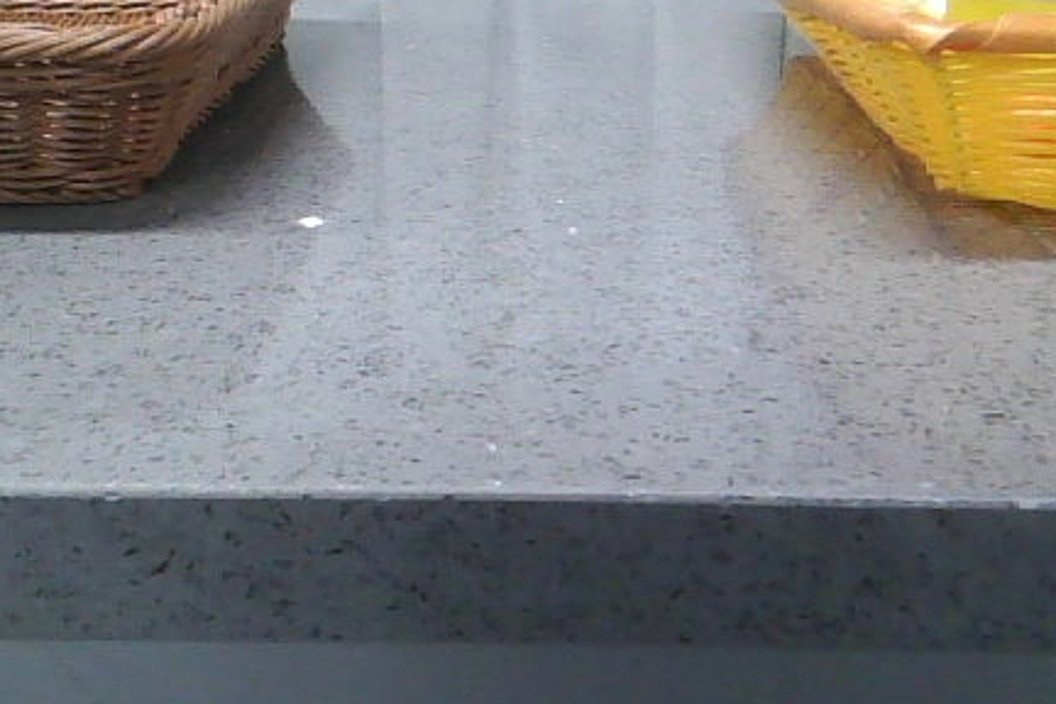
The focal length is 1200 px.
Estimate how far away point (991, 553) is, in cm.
25.3
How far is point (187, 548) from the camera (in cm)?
25.7
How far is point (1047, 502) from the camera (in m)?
0.250
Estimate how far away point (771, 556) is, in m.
0.255
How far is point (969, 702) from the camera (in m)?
0.295
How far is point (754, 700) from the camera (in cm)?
29.6
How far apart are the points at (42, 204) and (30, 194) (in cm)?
0.5
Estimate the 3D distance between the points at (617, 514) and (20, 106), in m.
0.240
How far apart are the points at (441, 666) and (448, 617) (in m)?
0.035
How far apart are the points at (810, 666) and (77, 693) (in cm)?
18.0
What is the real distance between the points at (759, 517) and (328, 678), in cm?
11.6
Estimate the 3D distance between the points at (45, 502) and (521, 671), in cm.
11.8
